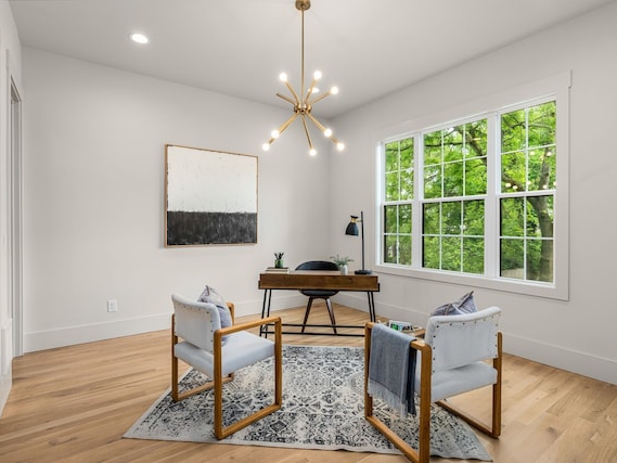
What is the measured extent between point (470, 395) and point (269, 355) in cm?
150

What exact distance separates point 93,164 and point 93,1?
5.11 feet

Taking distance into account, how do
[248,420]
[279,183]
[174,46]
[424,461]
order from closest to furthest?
[424,461], [248,420], [174,46], [279,183]

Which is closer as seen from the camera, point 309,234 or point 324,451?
point 324,451

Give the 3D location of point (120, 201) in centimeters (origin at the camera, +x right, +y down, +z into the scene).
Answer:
(-207, -33, 376)

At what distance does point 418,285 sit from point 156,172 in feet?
11.1

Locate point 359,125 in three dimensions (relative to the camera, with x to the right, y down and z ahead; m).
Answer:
(0.73, -1.52, 5.00)

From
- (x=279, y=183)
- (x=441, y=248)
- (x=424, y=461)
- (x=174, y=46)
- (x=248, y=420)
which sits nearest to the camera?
(x=424, y=461)

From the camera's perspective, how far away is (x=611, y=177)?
2.79m

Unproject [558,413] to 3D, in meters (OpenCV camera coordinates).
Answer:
(1.64, 1.19, 2.33)

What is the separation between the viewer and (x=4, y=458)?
1.78 m

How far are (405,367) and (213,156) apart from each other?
345cm

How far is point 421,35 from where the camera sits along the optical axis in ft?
10.4

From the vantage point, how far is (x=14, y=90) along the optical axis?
2.92 metres

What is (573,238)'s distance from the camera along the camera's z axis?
2998 millimetres

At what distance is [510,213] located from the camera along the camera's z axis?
3.49 m

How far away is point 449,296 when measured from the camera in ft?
12.8

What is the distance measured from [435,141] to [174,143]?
3.10 m

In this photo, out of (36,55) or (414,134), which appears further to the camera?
(414,134)

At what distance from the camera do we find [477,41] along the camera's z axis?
3.29m

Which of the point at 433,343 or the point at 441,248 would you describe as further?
the point at 441,248

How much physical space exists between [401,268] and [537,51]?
2588mm

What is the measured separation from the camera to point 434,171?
13.7 ft
